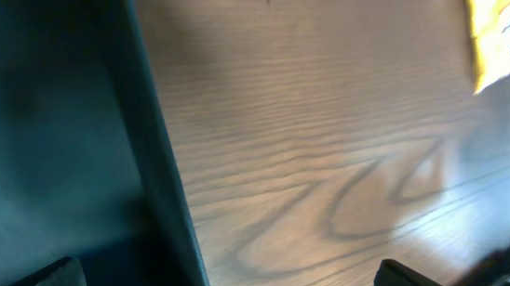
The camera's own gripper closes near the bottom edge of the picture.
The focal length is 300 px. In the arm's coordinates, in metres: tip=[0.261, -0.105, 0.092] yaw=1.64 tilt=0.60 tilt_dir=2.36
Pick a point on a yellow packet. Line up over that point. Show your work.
Yellow packet: at (504, 54)
Going straight down, the gripper lands at: (146, 209)
Offset right in the picture ≈ 0.383 m
Offset up in the picture ≈ 0.144 m
Picture right, in the arm's axes = (cos(yaw), sin(yaw)) = (cos(1.64), sin(1.64)) = (-0.069, 0.998)
Picture up, in the arm's axes = (-sin(yaw), cos(yaw)) = (-0.998, -0.069)
Move = offset right * picture right + offset up * picture up = 0.383 * (-0.069, 0.998) + 0.144 * (-0.998, -0.069) = (-0.170, 0.372) m
New position = tip + move = (0.261, -0.105) + (-0.170, 0.372) = (0.091, 0.267) m
Length of the move = sqrt((-0.170)^2 + 0.372^2) = 0.409 m
Lined up before moving (within 0.02 m)? 0.409 >= 0.02, so no
